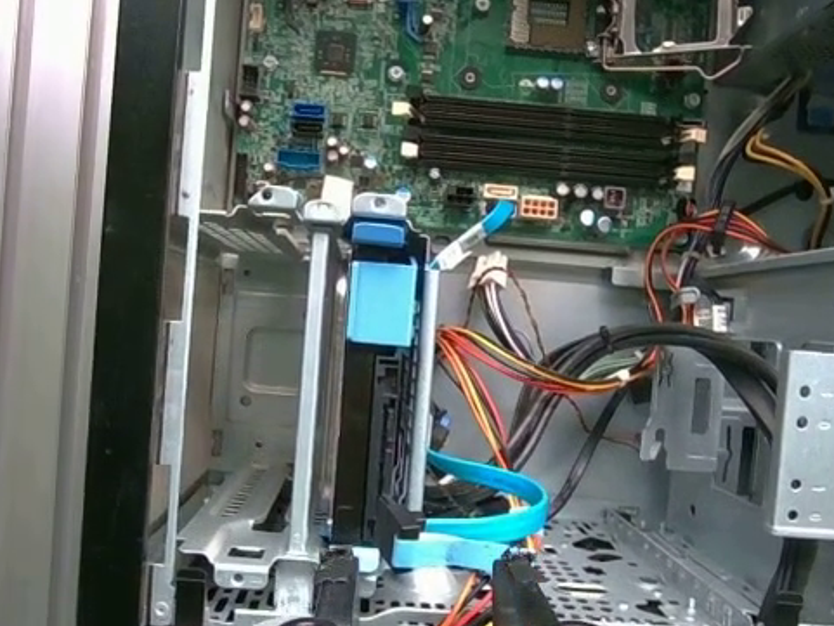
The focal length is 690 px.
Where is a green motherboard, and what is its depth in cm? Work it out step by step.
Position in the image: (422, 65)
Edge pixels: (244, 64), (703, 80)
Size in the image = √((703 − 244)² + (80 − 64)²) = 459 px
Actual size ≈ 24.7 cm
Distance = focal length × actual size / size in the image = 690 × 24.7 / 459 = 37.1 cm
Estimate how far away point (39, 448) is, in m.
0.385
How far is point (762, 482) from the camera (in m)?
0.372
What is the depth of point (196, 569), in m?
0.214
